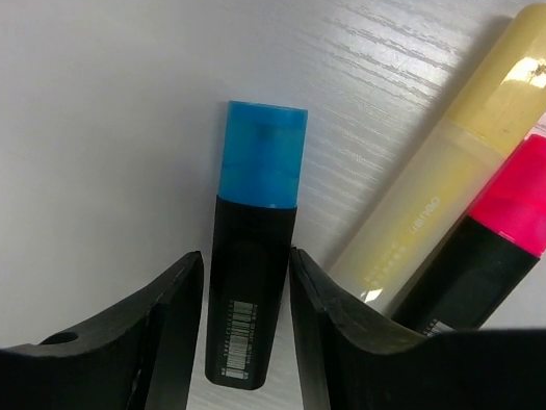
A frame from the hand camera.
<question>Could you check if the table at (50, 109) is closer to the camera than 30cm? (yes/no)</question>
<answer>Yes</answer>
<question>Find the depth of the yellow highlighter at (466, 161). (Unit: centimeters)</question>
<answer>13.1cm</answer>
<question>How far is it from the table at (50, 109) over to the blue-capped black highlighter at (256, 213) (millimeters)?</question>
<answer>84mm</answer>
